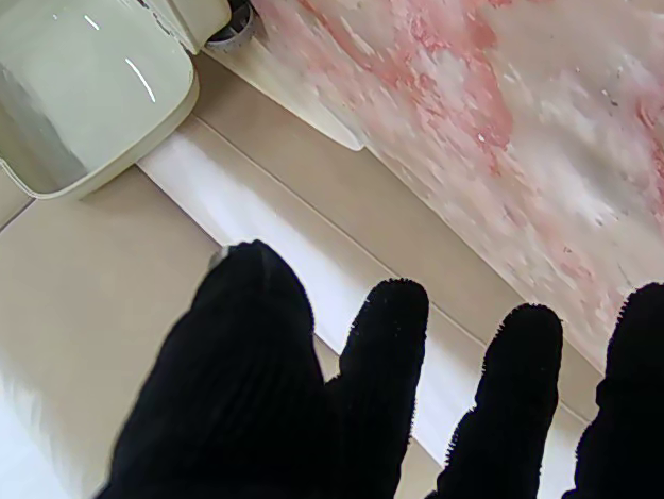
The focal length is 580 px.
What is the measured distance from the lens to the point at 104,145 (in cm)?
59.6

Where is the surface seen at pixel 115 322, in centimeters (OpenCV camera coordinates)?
(-18.6, 6.5, 52.8)

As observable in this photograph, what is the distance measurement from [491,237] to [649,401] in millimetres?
302

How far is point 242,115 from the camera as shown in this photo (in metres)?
0.593

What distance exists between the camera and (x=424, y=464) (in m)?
0.433

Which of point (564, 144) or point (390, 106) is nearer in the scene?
point (564, 144)

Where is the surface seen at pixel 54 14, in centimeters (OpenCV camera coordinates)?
(-29.8, -25.4, 68.2)

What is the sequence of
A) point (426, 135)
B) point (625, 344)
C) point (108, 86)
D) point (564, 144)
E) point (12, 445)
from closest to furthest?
point (625, 344) < point (564, 144) < point (426, 135) < point (12, 445) < point (108, 86)

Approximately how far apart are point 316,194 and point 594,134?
13.11 inches

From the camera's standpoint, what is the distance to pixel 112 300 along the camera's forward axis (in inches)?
21.21

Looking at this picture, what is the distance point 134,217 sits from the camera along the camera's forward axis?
577 millimetres

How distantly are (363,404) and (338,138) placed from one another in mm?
448

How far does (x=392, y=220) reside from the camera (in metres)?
0.512

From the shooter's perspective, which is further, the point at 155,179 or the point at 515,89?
the point at 155,179

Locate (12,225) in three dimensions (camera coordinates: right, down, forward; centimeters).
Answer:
(-30.1, -2.2, 59.2)

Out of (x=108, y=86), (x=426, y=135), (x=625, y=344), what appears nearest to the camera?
(x=625, y=344)

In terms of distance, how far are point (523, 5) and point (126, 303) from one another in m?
0.428

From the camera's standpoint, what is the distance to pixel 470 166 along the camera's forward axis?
0.355 meters

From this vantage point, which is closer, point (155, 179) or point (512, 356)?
point (512, 356)

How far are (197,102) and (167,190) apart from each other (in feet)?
0.317

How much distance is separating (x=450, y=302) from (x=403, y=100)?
0.564ft

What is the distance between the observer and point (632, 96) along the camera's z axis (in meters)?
0.199

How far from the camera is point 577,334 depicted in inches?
15.39
